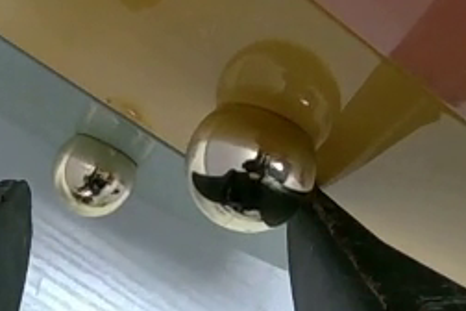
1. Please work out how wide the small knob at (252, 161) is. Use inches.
The small knob at (252, 161): about 0.9 in.
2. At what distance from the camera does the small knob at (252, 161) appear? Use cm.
It's roughly 12.6 cm from the lens.
